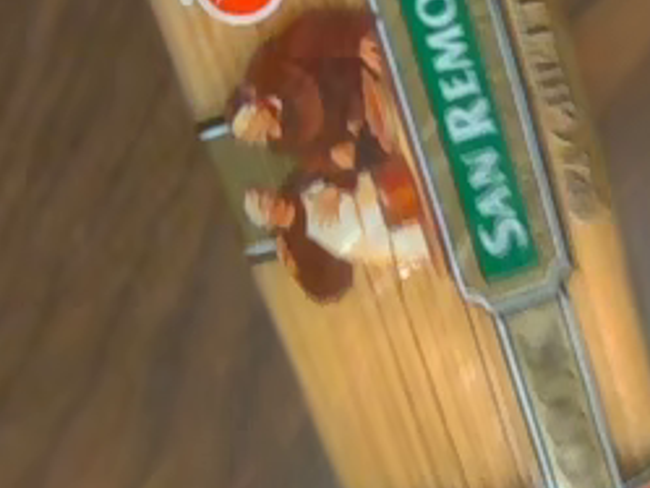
Check if the point at <61, 137> is closer to camera than the point at <421, 84>. Reply YES or NO.

NO

Check if the point at <129, 189> is closer to camera than the point at <609, 9>. Reply YES or NO.

NO

Check if the point at <11, 387> is closer to camera than the point at <507, 311>. Reply YES or NO.

NO

How far does the point at <35, 131> lie from the point of view of this shot in mm?

232

Tell me the distance between the point at <35, 131> and the point at <609, 9>. Report lengths in mm.

144

What's the as-the-crow-flies distance from the point at <11, 387> to the point at <129, 189> in mm?

67

